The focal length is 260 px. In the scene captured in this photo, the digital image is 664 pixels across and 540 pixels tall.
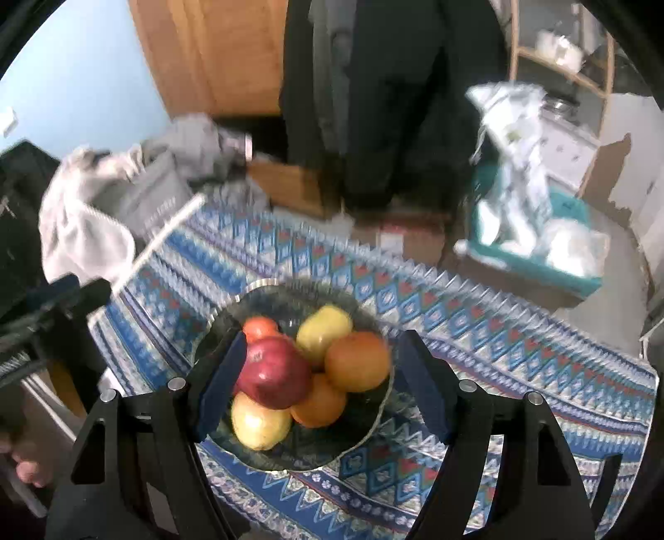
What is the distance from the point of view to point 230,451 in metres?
0.213

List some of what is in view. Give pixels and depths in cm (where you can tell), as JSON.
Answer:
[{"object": "blue patterned tablecloth", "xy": [519, 345], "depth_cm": 26.1}, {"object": "yellow pear", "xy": [258, 421], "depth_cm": 22.3}, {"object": "dark glass bowl", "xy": [373, 419]}, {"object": "red apple", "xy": [274, 374], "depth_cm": 20.3}]

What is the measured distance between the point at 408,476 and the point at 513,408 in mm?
225

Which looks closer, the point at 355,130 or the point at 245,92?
the point at 355,130

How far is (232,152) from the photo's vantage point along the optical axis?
76.6 cm

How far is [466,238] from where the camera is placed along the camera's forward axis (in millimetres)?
448

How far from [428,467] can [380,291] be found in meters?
0.241

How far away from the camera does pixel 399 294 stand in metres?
0.339

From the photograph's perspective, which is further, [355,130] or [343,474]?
[355,130]

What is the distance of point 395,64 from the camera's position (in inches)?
12.61

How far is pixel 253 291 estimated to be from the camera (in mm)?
343

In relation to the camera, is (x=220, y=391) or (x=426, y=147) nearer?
(x=220, y=391)

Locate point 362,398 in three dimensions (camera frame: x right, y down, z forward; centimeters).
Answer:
(4.5, 14.3, 25.4)

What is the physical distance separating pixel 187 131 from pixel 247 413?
0.813 metres

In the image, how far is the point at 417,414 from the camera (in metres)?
0.236

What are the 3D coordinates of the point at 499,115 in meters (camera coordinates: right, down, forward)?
(0.304, -0.262, 0.299)

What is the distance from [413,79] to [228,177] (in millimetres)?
708

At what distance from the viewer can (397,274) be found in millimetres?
349
